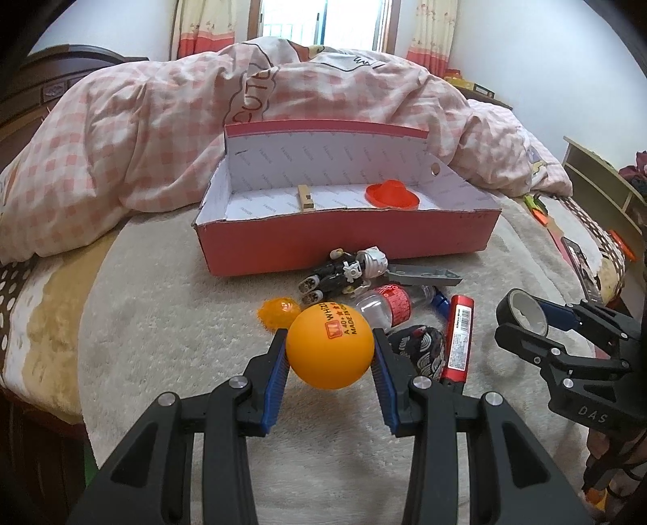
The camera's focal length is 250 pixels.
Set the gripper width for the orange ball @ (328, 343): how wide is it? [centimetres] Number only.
3.6
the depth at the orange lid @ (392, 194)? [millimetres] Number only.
281
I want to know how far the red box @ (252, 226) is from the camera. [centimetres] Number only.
16.1
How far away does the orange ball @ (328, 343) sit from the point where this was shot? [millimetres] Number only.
91
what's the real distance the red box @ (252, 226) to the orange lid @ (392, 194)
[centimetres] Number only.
18.6
